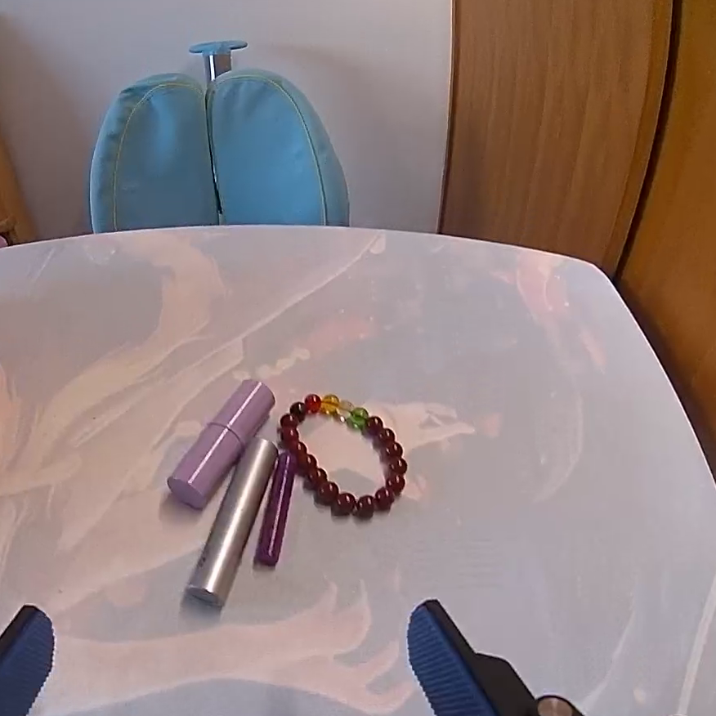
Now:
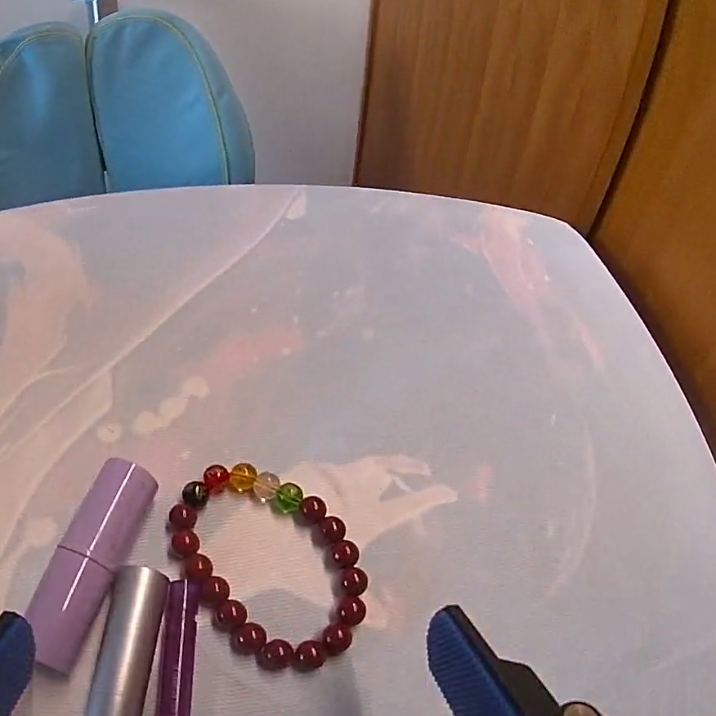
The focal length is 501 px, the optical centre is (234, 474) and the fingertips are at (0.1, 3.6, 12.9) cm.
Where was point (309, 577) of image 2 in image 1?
[369, 464]
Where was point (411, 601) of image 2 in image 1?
[437, 486]
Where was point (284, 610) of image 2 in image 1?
[351, 480]
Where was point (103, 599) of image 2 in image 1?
[232, 465]
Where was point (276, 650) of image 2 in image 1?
[345, 498]
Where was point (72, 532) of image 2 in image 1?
[217, 418]
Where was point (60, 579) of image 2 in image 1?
[205, 443]
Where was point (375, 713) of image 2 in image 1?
[407, 554]
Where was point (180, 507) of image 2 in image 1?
[288, 415]
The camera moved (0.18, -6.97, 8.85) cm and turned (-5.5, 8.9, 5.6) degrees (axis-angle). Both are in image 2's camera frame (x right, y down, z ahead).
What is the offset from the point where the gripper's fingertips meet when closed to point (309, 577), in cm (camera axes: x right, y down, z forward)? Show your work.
Match in image 1: (369, 464)
Lens distortion: small
Corrected for the turn = (369, 464) rotated by (5.5, -8.9, -5.6) degrees = (285, 407)
Parallax in y = 407 - 577 = -170 px
Pixels from centre = 407 - 474 = -67 px
Depth = (focal length · move down - pixels from centre · move ahead) / parallax = (501 · (-6.97) - (-67) · 8.85) / (-170) = (-3491.97 - (-592.95)) / (-170) = -2899.02 / (-170) = 17.1 cm
Right of the camera = (x - centre x) · depth / focal length = (309 - 234) · 17.1 / 501 = 2.6 cm
Down from the camera = (y - centre y) · depth / focal length = (577 - 474) · 17.1 / 501 = 3.5 cm
Offset = (right, down, depth) - fingertips = (2.6, 3.5, 17.1) - (0.1, 3.6, 12.9) = (2.5, -0.1, 4.2) cm
Between the fingers? no
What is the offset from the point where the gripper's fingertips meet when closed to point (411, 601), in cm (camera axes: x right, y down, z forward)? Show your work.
Match in image 1: (437, 486)
Lens distortion: large, but it mostly cancels out here
Corrected for the turn = (437, 486) rotated by (5.5, -8.9, -5.6) degrees = (350, 423)
Parallax in y = 423 - 601 = -178 px
Pixels from centre = 423 - 474 = -51 px
Depth = (focal length · move down - pixels from centre · move ahead) / parallax = (501 · (-6.97) - (-51) · 8.85) / (-178) = (-3491.97 - (-451.35)) / (-178) = -3040.62 / (-178) = 17.1 cm
Right of the camera ≈ 6.5 cm
Down from the camera ≈ 4.6 cm
Offset = (right, down, depth) - fingertips = (6.5, 4.6, 17.1) - (0.1, 3.6, 12.9) = (6.4, 1.0, 4.2) cm
Between the fingers? no
